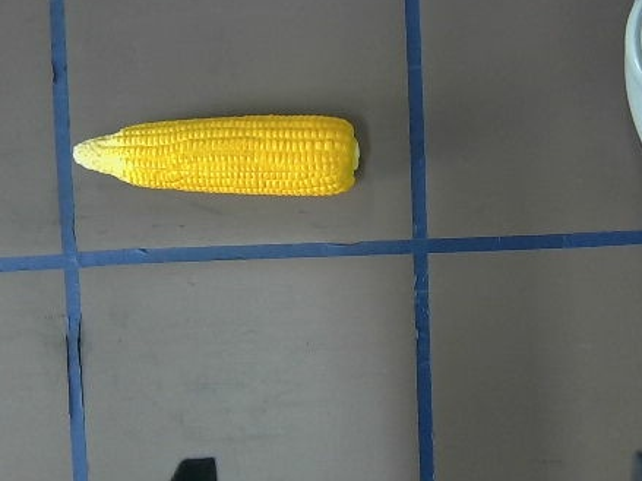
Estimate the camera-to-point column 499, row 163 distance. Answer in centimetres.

45.1 cm.

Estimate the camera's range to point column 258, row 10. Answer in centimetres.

45.9 cm.

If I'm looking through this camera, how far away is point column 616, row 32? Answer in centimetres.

43.9 cm.

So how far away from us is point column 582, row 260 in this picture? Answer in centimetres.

45.0 cm.

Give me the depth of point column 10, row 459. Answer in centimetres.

49.2 cm.

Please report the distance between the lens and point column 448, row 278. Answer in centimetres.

45.9 cm.

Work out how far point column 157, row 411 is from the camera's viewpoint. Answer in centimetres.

48.2 cm.

